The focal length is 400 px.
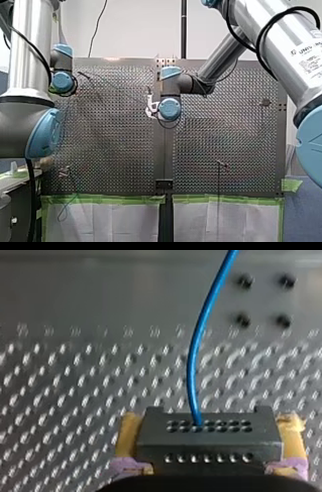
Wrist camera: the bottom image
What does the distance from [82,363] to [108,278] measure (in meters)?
0.07

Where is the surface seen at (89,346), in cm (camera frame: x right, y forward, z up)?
(-5.5, 32.0, 1.9)

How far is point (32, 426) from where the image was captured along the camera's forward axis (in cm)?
36.6

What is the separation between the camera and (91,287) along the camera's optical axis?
11.65 inches

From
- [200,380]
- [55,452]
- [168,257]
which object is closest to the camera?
[168,257]

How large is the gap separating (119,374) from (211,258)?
11.8cm

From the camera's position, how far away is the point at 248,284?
0.28m

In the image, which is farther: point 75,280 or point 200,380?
point 200,380

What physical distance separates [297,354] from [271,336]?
0.084 ft

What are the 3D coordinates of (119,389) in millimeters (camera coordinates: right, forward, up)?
(-33, 337, -15)

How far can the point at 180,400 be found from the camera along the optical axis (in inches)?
13.22

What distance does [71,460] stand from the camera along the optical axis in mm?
382

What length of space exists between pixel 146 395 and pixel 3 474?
16.6cm

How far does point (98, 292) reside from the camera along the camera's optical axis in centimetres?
29.7

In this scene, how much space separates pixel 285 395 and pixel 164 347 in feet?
0.35

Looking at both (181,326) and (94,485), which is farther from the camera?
(94,485)

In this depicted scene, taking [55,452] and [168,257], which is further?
[55,452]

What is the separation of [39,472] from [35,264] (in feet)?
0.65

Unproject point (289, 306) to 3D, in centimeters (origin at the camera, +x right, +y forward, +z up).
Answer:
(9.3, 28.5, 4.6)

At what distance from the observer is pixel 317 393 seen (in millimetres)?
318

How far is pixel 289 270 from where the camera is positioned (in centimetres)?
27.2

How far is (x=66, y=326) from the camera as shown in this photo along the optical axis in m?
0.31

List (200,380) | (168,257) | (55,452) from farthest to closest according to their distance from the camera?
(55,452)
(200,380)
(168,257)
